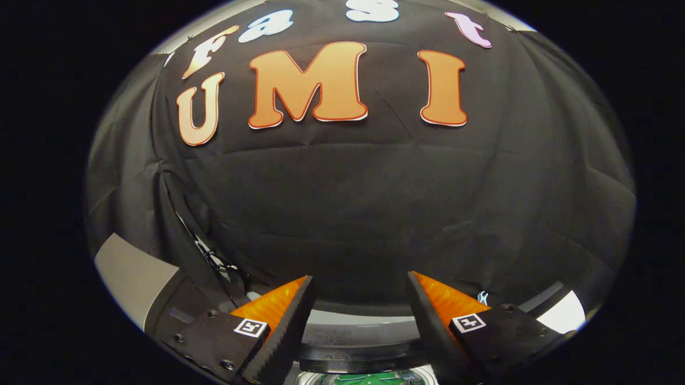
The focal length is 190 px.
Which lies at a shorter distance from the camera: point x=439, y=212 or point x=376, y=305? Answer in a sentence.
Point x=439, y=212 is nearer.
Which lies at a shorter distance from the camera: point x=419, y=128 or point x=397, y=309? Answer in a sentence.
Point x=419, y=128 is nearer.
In this picture, how far from the camera is point x=266, y=151? Tell me briefly.
23.6in or so.
For this image, determine the depth of point x=331, y=165. Tell me briefly.
About 23.4in.
What's the length of the vector from point x=376, y=305 to point x=377, y=172? Tell me briefly.
Straight line: 35.3in.
Point x=377, y=172 — depth? Tell me briefly.
23.2in from the camera.
